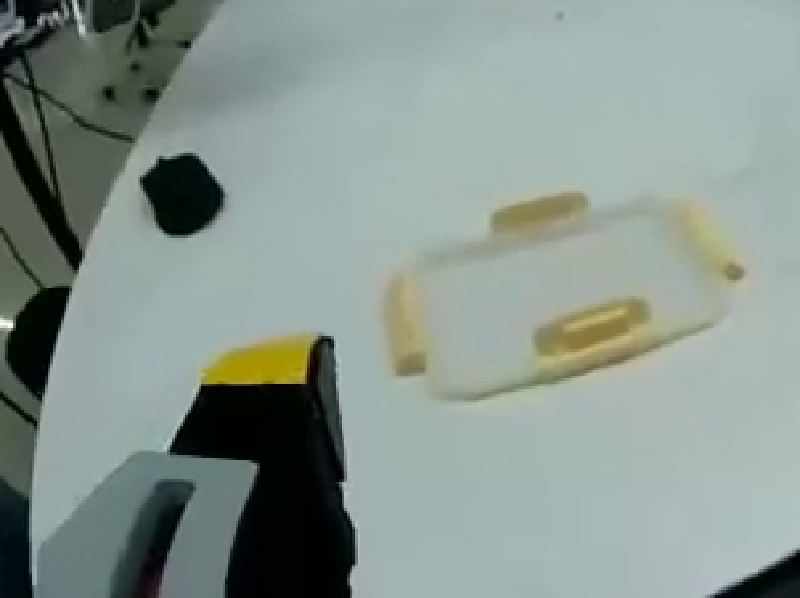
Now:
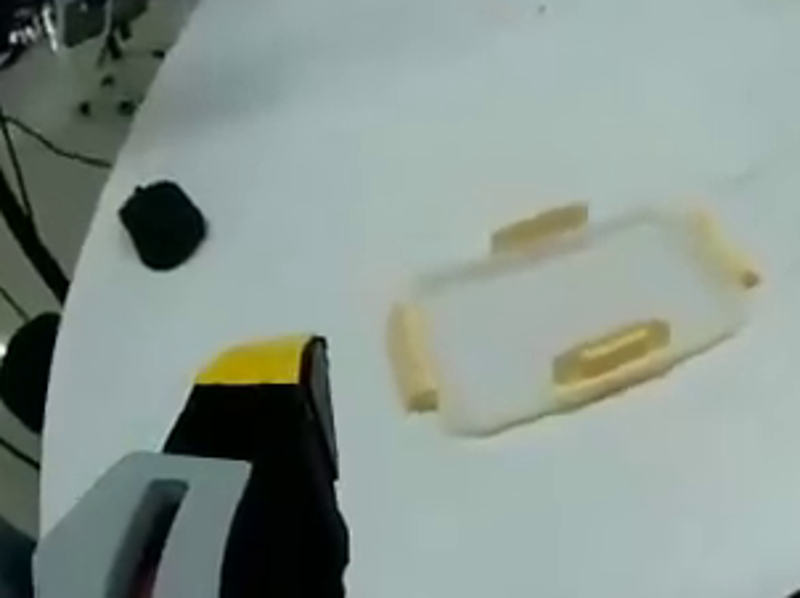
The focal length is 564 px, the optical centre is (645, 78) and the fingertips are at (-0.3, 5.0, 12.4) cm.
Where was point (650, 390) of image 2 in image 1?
[633, 367]
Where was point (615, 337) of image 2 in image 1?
[596, 312]
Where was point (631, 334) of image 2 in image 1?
[611, 311]
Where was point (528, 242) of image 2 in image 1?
[525, 224]
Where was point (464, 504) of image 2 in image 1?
[444, 463]
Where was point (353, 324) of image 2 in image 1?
[354, 298]
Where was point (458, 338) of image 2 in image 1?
[453, 311]
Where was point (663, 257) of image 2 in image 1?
[654, 247]
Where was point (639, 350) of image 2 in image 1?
[621, 327]
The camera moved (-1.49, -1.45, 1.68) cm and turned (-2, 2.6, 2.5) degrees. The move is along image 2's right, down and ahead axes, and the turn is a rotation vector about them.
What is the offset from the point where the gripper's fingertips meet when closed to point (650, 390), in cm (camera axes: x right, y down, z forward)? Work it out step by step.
In image 1: (633, 367)
Lens distortion: too large to triangulate
Estimated depth: about 25.0 cm
Right of the camera: about 0.3 cm
Down from the camera: about 15.5 cm
From the fingertips = (right, down, depth) - fingertips = (0.3, 15.5, 25.0) - (-0.3, 5.0, 12.4) = (0.6, 10.5, 12.6) cm
Between the fingers? no
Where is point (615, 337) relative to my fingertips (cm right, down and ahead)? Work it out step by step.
In image 1: (596, 312)
Lens distortion: too large to triangulate
Estimated depth: about 24.2 cm
Right of the camera: about -1.4 cm
Down from the camera: about 12.0 cm
From the fingertips = (right, down, depth) - fingertips = (-1.4, 12.0, 24.2) - (-0.3, 5.0, 12.4) = (-1.1, 7.0, 11.8) cm
Between the fingers? no
